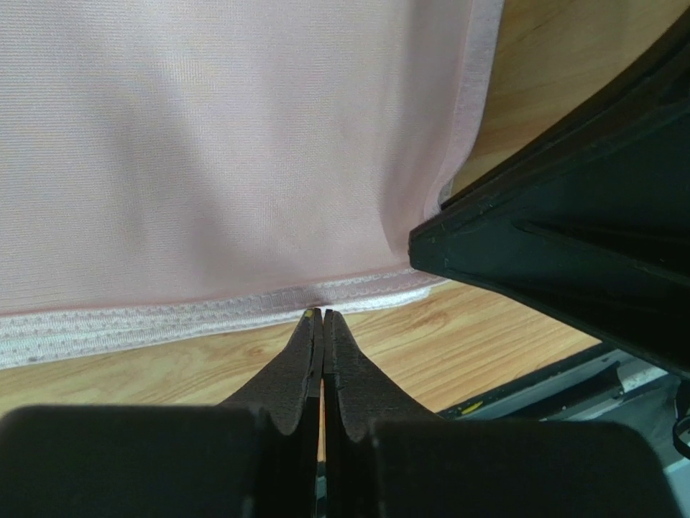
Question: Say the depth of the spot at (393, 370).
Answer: Looks like 19.5 cm.

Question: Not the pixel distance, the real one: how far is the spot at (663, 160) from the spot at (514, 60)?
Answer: 6.6 cm

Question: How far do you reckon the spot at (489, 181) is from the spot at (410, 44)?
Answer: 4.5 cm

